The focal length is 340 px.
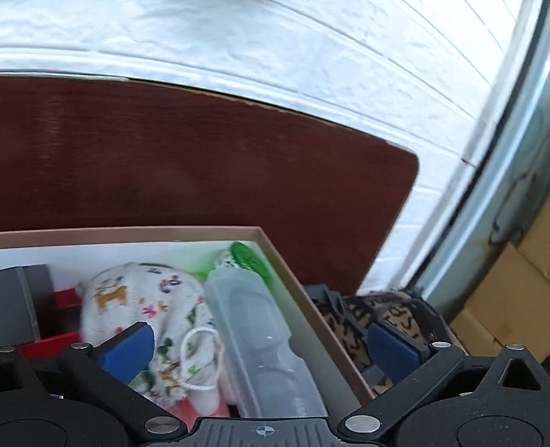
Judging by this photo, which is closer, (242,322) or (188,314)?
(188,314)

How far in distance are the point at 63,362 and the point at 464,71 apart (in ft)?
1.85

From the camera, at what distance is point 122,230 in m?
0.25

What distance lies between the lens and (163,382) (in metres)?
0.13

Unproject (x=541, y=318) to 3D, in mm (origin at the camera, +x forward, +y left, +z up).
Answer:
(798, -847, -281)

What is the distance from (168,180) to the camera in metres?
0.26

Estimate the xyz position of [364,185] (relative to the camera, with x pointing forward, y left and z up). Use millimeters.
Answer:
(377, -102, 43)

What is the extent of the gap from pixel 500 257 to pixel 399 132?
0.79 metres

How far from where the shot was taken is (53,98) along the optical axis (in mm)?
180

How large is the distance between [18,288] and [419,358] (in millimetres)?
190

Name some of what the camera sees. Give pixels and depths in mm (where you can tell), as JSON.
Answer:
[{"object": "dark wooden board", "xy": [157, 153], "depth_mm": 242}, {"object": "cardboard box", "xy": [285, 267], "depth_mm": 282}, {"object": "printed drawstring pouch", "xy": [143, 313], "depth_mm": 158}, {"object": "clear plastic glasses case", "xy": [264, 345]}]

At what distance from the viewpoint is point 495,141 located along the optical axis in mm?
579

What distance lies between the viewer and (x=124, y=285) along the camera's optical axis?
0.564ft

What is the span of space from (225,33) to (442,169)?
0.45 meters

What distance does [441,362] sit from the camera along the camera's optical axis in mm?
81

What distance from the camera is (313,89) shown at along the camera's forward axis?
0.32m

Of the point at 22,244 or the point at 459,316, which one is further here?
the point at 459,316

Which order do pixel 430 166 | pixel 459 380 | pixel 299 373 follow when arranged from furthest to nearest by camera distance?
pixel 430 166 > pixel 299 373 > pixel 459 380
